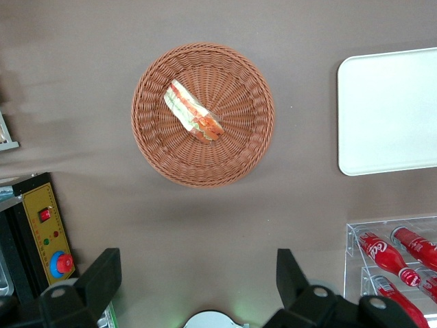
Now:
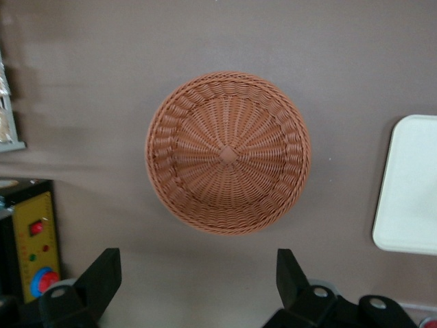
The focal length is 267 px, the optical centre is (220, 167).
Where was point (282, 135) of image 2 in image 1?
[248, 92]
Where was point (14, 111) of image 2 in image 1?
[3, 114]
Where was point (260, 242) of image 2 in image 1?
[246, 191]
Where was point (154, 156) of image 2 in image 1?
[141, 129]
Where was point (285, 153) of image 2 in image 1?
[253, 108]
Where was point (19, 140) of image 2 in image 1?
[12, 140]
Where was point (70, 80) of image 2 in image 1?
[51, 77]
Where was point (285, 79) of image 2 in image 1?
[240, 44]
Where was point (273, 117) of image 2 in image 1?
[237, 78]
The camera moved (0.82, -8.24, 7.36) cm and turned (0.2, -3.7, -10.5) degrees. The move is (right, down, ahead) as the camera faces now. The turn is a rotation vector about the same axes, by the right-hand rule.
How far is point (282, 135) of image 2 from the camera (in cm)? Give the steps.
Same point in image 1: (248, 92)
Lens distortion: small
With the camera's turn undone = (248, 92) rotated by (-0.2, 3.7, 10.5) degrees = (279, 100)
Shift in y = 100 - 135 = -35 px
Pixels from centre = 100 - 167 = -67 px
Depth = (focal length * move down - pixels from centre * move ahead) / shift = (267 * (-8.24) - (-67) * 7.36) / (-35) = (-2200.08 - (-493.12)) / (-35) = -1706.96 / (-35) = 48.8 cm
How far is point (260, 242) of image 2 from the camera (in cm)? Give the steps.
Same point in image 1: (246, 191)
Lens distortion: small
With the camera's turn undone = (246, 191) rotated by (-0.2, 3.7, 10.5) degrees = (258, 198)
Shift in y = 198 - 242 = -44 px
Pixels from centre = 198 - 167 = 31 px
Depth = (focal length * move down - pixels from centre * move ahead) / shift = (267 * (-8.24) - 31 * 7.36) / (-44) = (-2200.08 - 228.16) / (-44) = -2428.24 / (-44) = 55.2 cm
